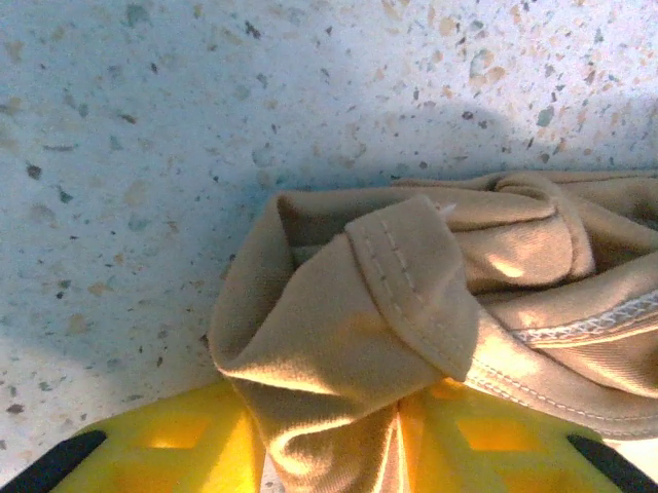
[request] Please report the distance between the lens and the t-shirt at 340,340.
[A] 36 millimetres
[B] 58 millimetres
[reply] [B]
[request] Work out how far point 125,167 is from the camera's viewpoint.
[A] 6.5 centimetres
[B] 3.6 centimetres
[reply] [A]
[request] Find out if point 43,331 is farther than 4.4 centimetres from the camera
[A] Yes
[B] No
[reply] [A]
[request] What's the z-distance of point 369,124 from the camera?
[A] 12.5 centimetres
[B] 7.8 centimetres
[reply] [B]
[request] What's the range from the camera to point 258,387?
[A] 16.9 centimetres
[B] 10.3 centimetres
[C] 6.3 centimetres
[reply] [C]
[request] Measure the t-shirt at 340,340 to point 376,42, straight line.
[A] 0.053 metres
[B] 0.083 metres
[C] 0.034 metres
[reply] [A]
